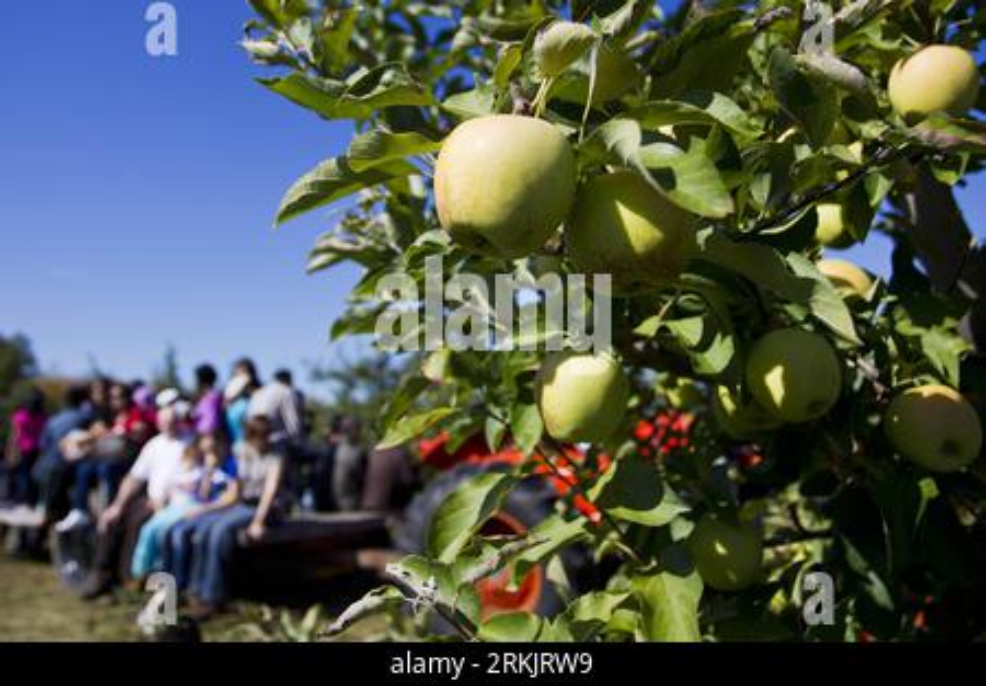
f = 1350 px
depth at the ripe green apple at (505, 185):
0.710m.
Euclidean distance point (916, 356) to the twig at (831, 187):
0.206m.
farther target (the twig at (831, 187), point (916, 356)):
Point (916, 356).
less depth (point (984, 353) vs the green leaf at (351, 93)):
The green leaf at (351, 93).
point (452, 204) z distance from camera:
0.732m.
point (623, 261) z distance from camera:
0.740m.
